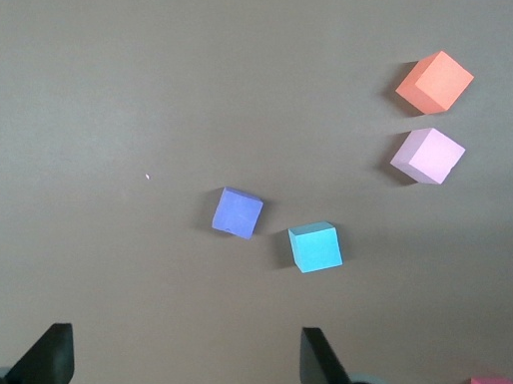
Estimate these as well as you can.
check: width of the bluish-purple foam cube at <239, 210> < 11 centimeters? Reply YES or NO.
YES
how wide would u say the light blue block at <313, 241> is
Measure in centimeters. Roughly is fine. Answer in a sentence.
The true width of the light blue block at <313, 241> is 7 centimeters.
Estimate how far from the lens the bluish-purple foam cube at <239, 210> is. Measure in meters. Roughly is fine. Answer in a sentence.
The bluish-purple foam cube at <239, 210> is at a depth of 0.57 meters.
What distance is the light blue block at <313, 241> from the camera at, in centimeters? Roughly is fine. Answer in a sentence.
From the viewpoint of this photo, the light blue block at <313, 241> is 58 centimeters away.
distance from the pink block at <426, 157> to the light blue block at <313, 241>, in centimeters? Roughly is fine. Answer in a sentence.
Measured in 3D, the distance from the pink block at <426, 157> to the light blue block at <313, 241> is 20 centimeters.
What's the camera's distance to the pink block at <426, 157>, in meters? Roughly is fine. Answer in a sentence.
From where the picture was taken, the pink block at <426, 157> is about 0.55 meters away.
